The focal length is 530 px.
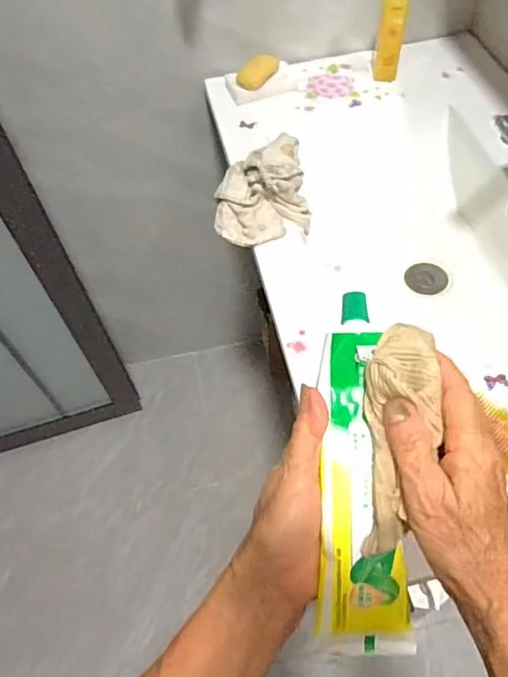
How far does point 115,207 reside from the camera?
3.826 feet

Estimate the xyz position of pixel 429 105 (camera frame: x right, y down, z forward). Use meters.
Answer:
(0.277, -0.367, 0.831)

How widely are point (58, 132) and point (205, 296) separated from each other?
54.5cm

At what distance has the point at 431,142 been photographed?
2.708ft

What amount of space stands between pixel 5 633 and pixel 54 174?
101.0 cm

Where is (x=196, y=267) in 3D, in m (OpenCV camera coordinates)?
(-0.144, -0.178, 1.319)

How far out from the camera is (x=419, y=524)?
27.1 centimetres

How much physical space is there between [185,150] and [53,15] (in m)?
0.324

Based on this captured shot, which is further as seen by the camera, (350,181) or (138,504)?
(138,504)

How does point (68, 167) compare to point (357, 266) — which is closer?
point (357, 266)

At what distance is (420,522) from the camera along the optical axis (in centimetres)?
27.0

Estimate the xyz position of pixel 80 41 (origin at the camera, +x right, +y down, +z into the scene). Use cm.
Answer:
(-28.5, -48.7, 86.3)

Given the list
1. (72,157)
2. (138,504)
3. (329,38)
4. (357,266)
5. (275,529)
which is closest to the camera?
(275,529)

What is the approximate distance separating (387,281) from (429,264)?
0.072 metres

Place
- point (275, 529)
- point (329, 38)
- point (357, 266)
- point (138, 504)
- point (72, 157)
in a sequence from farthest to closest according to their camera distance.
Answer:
1. point (138, 504)
2. point (72, 157)
3. point (329, 38)
4. point (357, 266)
5. point (275, 529)

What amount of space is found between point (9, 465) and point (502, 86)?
1.333 m

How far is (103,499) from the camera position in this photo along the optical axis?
1321 millimetres

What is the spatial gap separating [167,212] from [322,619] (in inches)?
40.51

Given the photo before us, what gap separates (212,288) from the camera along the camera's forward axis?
136.7 cm

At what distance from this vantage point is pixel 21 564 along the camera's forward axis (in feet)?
4.096

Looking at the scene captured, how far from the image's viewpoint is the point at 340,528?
0.299 meters

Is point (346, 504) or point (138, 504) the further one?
point (138, 504)

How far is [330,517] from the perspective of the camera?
0.302m
